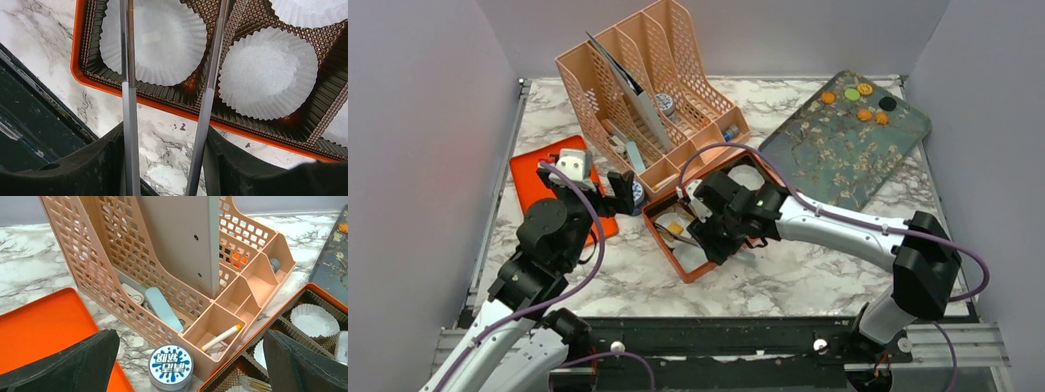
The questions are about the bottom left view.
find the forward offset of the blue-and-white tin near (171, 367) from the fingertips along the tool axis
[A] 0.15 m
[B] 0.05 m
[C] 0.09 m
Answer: C
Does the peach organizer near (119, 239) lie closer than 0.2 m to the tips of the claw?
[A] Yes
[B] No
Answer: B
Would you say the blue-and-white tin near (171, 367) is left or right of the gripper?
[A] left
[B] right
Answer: A
